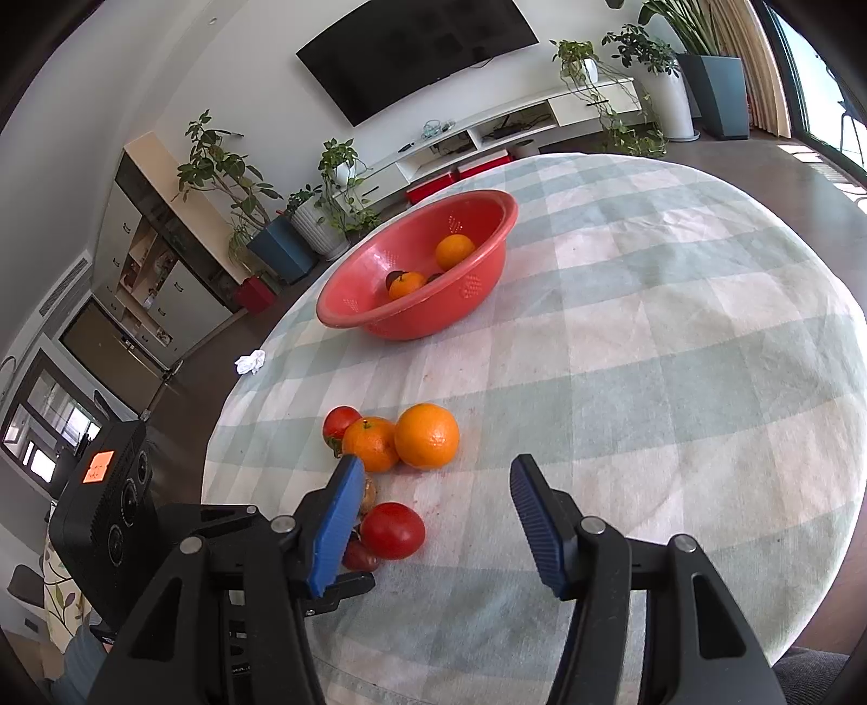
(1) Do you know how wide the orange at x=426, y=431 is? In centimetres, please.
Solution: 3.5
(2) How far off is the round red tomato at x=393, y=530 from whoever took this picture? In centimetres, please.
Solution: 14.9
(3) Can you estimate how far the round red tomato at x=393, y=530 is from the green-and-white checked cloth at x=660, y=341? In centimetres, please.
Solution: 17.6
